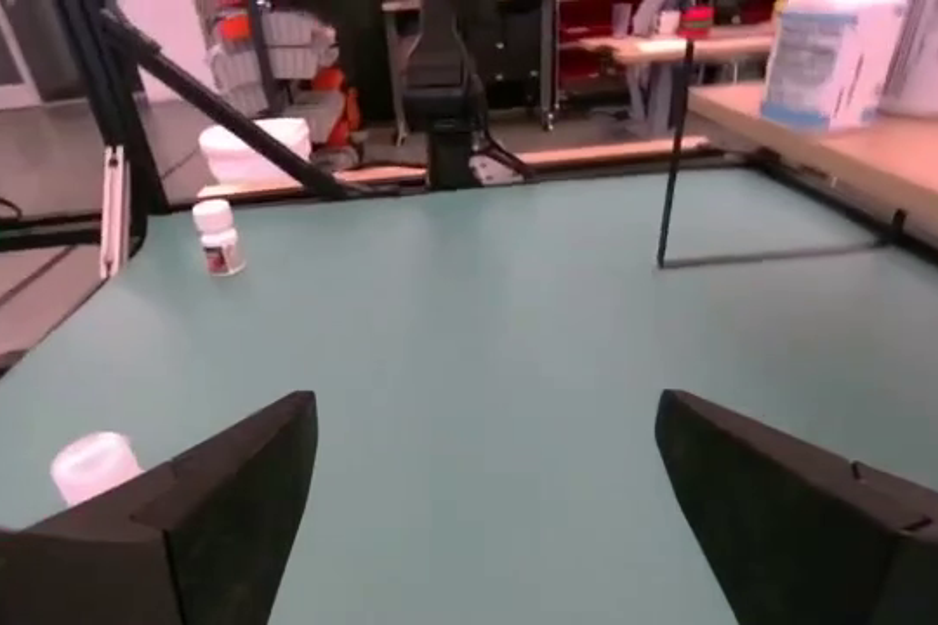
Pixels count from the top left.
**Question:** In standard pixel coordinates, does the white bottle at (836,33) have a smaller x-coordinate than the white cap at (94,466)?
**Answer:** no

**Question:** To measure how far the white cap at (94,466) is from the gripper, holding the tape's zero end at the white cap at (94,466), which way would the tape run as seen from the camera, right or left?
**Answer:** right

